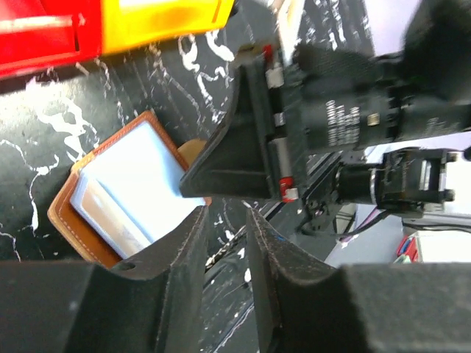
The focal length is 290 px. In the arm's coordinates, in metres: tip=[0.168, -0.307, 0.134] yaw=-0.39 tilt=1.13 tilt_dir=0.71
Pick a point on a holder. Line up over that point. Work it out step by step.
Holder: pixel (126, 194)
Spot straight below the gripper: (136, 207)
Gap right in the picture ≈ -0.009 m
Gap up in the picture ≈ 0.011 m
Picture right, in the arm's axes = (cos(yaw), sin(yaw)) = (cos(-0.39), sin(-0.39)) = (0.925, -0.380)
Picture up, in the arm's axes = (-sin(yaw), cos(yaw)) = (0.380, 0.925)
Move = gap right × picture right + gap up × picture up = -0.009 × (0.925, -0.380) + 0.011 × (0.380, 0.925) = (-0.004, 0.014) m
Goal = tip + move = (0.168, -0.307) + (-0.004, 0.014) = (0.164, -0.293) m
Distance to move = √((-0.004)² + 0.014²) = 0.015 m
Already lined up (within 0.02 m)? 0.015 < 0.02, so yes
